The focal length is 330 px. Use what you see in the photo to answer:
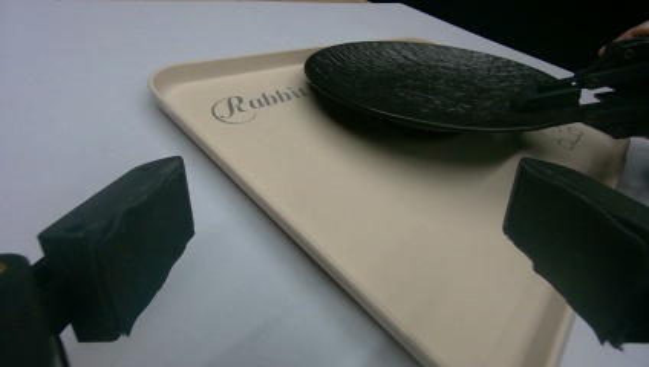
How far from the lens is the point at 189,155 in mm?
193

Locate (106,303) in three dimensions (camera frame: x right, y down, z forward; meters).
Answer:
(-0.036, 0.020, 0.054)

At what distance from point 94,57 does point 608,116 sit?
0.382 m

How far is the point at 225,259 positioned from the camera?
0.146 metres

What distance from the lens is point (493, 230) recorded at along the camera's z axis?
194 millimetres

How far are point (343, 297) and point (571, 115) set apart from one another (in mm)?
223

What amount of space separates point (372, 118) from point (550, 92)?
5.31 inches

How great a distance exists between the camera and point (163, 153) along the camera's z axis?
189 millimetres

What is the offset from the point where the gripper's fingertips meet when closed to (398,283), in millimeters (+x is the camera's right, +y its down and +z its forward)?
(24, 44, 40)

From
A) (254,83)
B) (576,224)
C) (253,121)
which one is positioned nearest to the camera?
(576,224)

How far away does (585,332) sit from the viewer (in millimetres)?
157

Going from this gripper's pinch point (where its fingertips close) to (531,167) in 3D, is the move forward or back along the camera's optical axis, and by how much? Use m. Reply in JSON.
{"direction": "back", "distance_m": 0.032}

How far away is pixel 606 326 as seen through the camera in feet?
0.209

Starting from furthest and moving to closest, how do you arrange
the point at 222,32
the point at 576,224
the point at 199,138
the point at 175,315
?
the point at 222,32
the point at 199,138
the point at 175,315
the point at 576,224

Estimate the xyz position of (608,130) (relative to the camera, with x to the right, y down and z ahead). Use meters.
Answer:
(0.208, -0.039, 0.242)

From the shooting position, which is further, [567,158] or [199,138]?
[567,158]

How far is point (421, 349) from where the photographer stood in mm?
122

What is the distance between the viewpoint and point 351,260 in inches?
6.11

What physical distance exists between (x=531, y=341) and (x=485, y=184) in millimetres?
112

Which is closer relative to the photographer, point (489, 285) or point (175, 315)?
point (175, 315)

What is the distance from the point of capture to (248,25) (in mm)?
382

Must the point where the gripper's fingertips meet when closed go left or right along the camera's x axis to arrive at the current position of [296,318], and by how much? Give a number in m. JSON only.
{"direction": "left", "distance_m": 0.021}

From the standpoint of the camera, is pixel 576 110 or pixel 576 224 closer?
pixel 576 224

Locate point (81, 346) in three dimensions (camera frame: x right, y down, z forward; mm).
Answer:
(-74, 50, 101)

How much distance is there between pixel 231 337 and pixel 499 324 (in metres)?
0.115

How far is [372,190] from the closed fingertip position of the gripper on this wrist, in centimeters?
8.9

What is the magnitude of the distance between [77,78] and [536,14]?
731 millimetres
